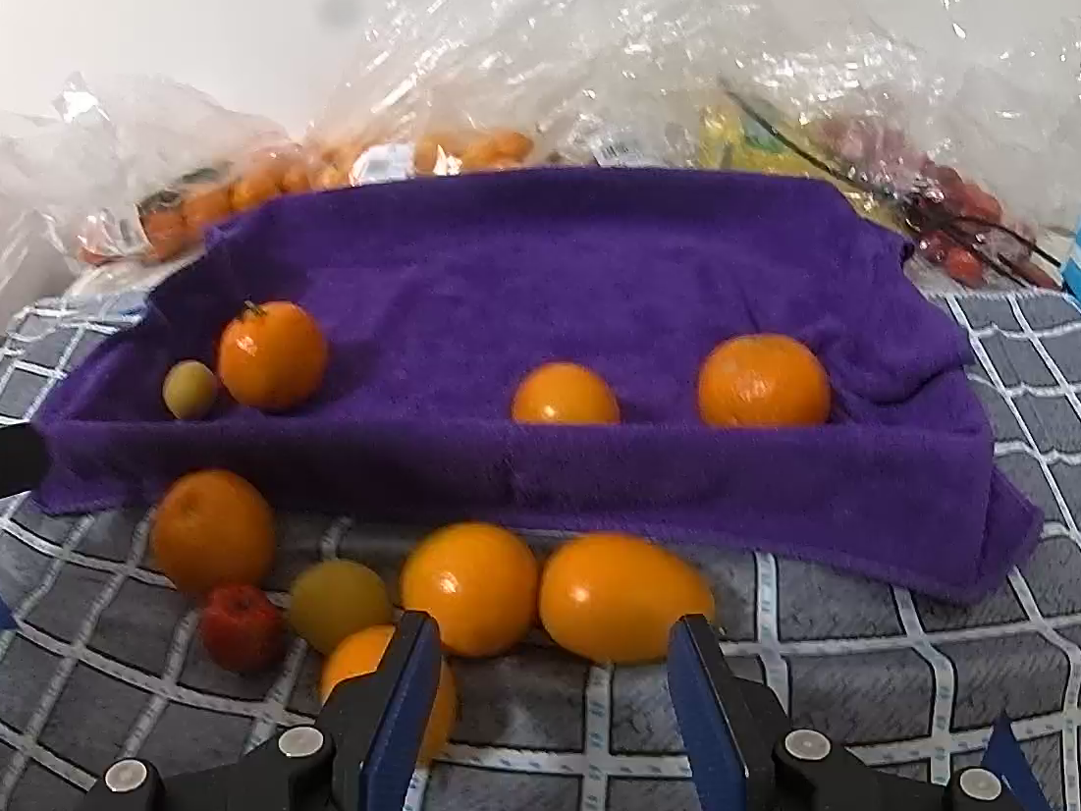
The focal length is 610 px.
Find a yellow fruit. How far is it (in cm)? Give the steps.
Pixel: (616, 593)
Endpoints: (540, 598), (712, 598)
Span in the image = 712 − 540 = 172 px
Actual span ≈ 4.1 cm
Distance from the camera = focal length × actual span / span in the image = 610 × 4.1 / 172 = 14.5 cm
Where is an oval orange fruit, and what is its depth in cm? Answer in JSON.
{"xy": [757, 380], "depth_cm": 17.2}
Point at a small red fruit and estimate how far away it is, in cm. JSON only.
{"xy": [239, 623], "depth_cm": 14.1}
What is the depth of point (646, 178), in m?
0.289
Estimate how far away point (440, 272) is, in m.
0.287
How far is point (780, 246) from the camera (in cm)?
27.3
